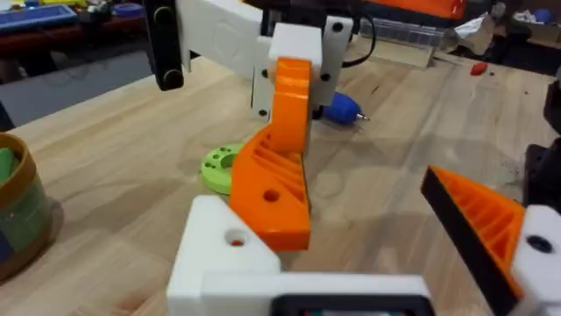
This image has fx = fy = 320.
How far from the camera would you say the spot at pixel 442,280 is (m)? Digits only.
0.324
What's the distance to the spot at pixel 166,176 from the camera position (m)? Digits only.
0.434
What is the Euclidean distance between the spot at pixel 30,116 and the spot at pixel 442,280 (m)? Digits only.
1.593
